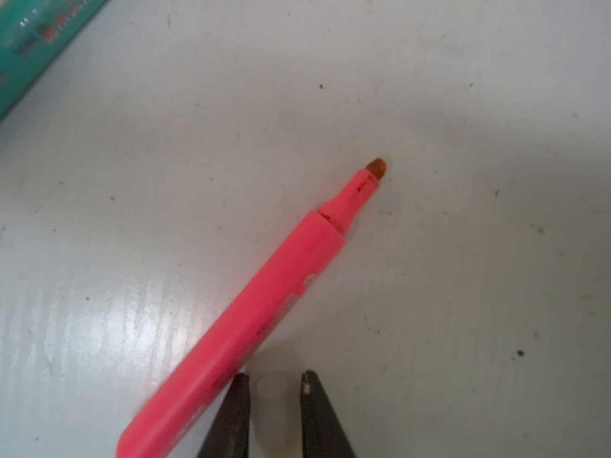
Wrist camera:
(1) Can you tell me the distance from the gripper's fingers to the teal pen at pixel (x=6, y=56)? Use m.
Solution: 0.127 meters.
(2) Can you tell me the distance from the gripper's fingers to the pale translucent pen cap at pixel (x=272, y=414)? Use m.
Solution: 0.010 meters.
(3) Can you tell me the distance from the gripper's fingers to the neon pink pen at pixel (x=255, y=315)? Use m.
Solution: 0.027 meters.
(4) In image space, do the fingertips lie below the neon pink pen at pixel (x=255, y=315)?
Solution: Yes.
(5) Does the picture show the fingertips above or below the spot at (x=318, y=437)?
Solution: Above.
